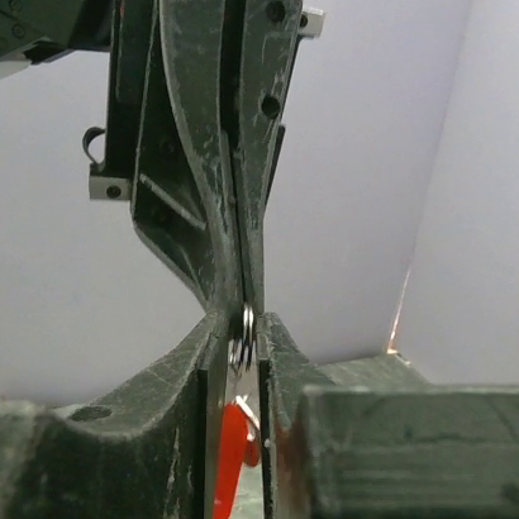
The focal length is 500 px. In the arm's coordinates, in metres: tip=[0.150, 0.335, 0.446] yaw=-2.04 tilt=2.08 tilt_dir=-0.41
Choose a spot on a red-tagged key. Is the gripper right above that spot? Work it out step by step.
Red-tagged key: pixel (233, 425)
Going straight down, the gripper lands at: (246, 354)
Gap right in the image ≈ -0.001 m
Gap up in the image ≈ -0.015 m
Image right, in the arm's axes = (cos(yaw), sin(yaw)) = (cos(-2.04), sin(-2.04)) = (-0.452, -0.892)
Image up, in the arm's axes = (-sin(yaw), cos(yaw)) = (0.892, -0.452)
Move = gap right × image right + gap up × image up = -0.001 × (-0.452, -0.892) + (-0.015) × (0.892, -0.452) = (-0.013, 0.008) m
Goal = tip + move = (0.150, 0.335) + (-0.013, 0.008) = (0.137, 0.343) m
Length of the move = √((-0.013)² + 0.008²) = 0.015 m
Lined up (within 0.02 m)? 0.015 < 0.02, so yes
